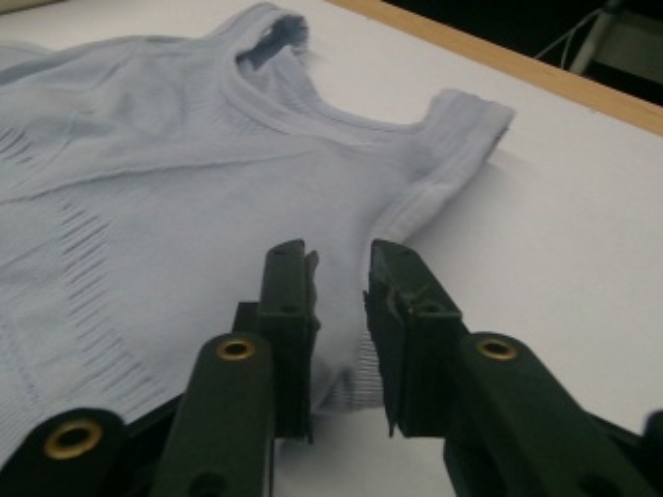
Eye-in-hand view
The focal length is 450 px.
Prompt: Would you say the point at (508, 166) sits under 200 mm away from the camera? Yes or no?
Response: No.

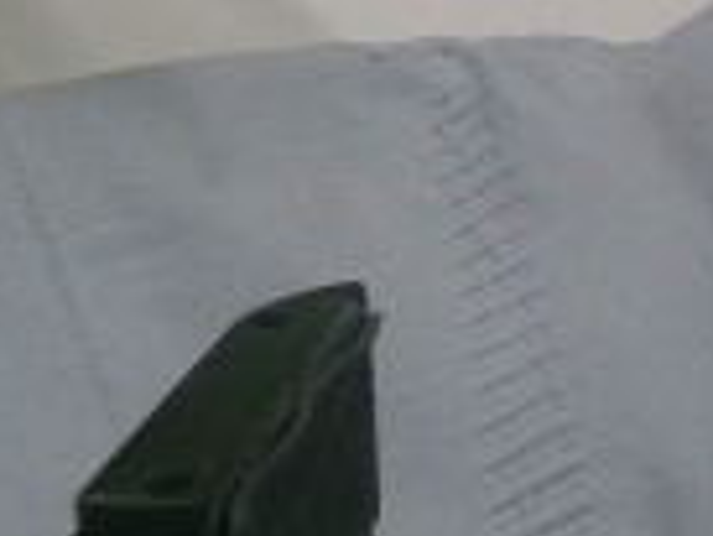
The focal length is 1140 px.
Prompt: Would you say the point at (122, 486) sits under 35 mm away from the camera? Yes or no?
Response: No.

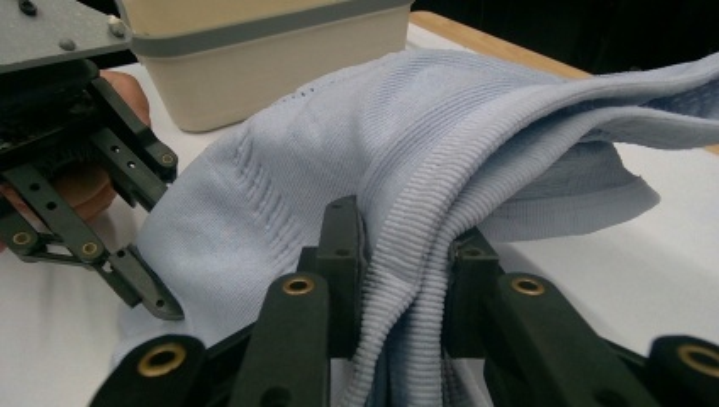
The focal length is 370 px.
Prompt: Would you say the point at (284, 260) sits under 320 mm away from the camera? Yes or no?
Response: Yes.

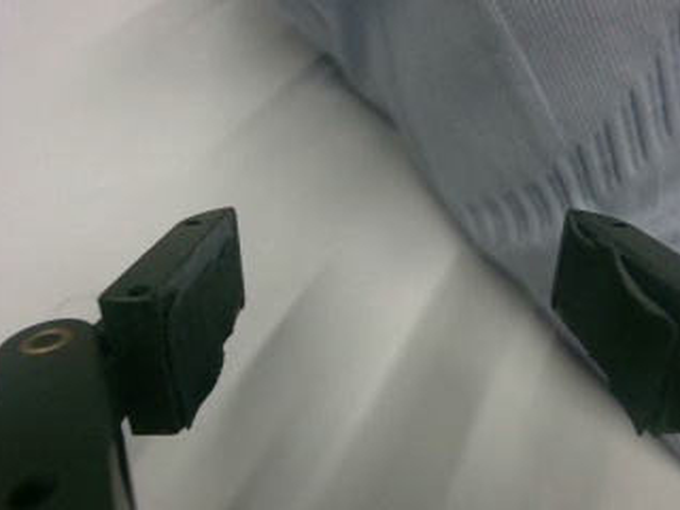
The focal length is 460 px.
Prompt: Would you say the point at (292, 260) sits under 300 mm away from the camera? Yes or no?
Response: Yes.

